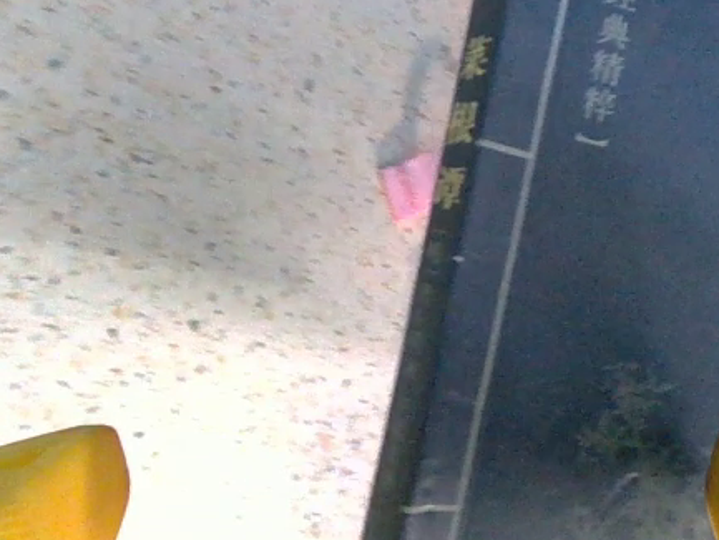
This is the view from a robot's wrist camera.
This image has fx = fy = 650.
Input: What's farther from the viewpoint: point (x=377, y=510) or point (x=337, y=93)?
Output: Point (x=337, y=93)
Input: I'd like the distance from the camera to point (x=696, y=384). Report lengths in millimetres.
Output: 95 mm
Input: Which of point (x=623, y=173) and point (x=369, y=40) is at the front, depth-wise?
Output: Point (x=623, y=173)
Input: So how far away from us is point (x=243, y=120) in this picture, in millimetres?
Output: 245 mm
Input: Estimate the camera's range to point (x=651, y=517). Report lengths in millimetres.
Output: 96 mm
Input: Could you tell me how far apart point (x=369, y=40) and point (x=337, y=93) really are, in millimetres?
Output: 31 mm
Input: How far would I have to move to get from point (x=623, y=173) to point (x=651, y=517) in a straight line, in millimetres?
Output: 52 mm
